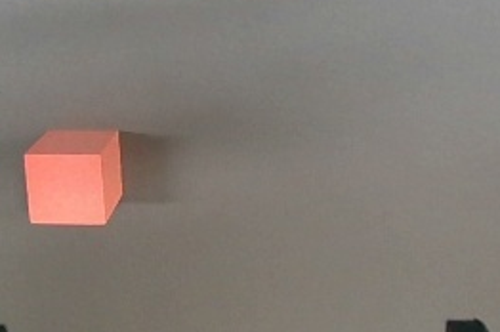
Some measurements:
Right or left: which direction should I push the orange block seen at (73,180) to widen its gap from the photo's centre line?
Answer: left
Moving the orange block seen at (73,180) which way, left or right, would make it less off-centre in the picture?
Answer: right
